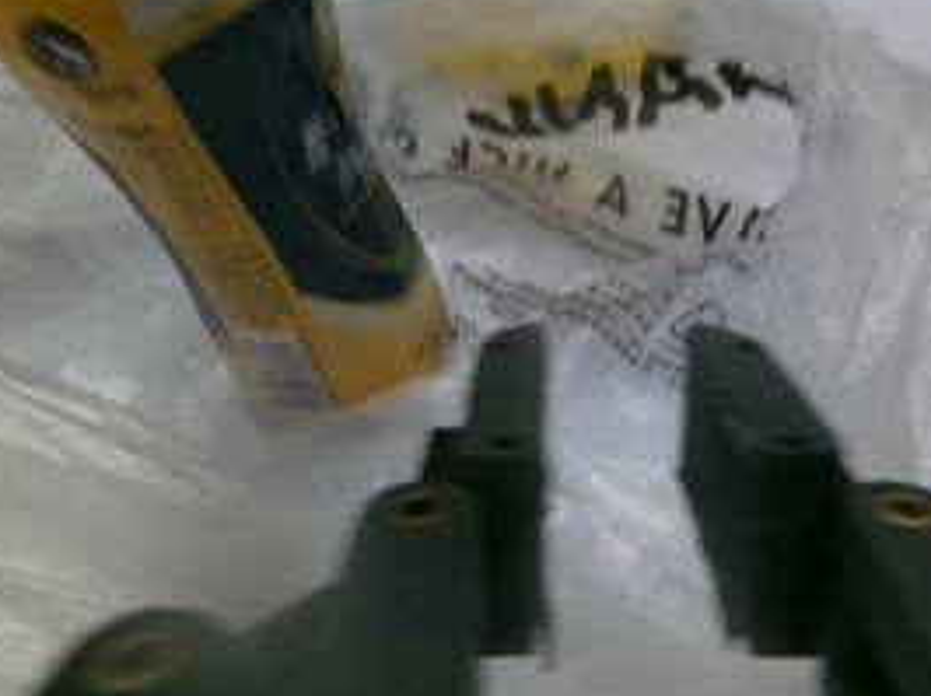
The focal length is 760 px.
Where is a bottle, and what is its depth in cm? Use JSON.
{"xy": [246, 152], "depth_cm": 14.0}
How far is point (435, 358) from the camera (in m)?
0.201
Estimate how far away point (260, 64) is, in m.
0.132
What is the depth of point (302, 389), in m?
0.186
